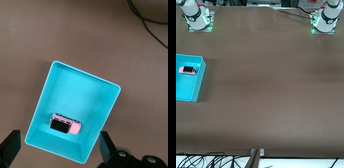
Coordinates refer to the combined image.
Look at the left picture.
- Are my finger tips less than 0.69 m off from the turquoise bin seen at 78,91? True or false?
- true
